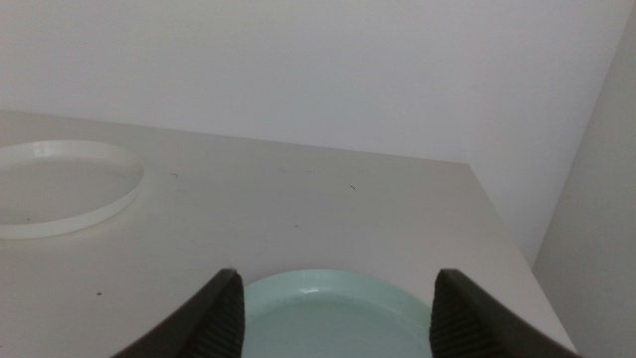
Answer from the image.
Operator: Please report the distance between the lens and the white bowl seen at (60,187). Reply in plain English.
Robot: The estimated depth of the white bowl seen at (60,187) from the camera is 47.5 centimeters.
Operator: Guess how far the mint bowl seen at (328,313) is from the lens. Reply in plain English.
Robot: The mint bowl seen at (328,313) has a depth from the camera of 34.4 centimeters.
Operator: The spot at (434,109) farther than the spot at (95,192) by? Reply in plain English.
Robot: From the viewpoint, the spot at (434,109) is farther than the spot at (95,192) by approximately 15.2 centimeters.
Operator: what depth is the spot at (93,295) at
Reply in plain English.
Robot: The spot at (93,295) has a depth from the camera of 34.6 centimeters.
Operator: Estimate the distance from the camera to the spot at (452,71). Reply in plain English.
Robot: The spot at (452,71) has a depth from the camera of 60.1 centimeters.
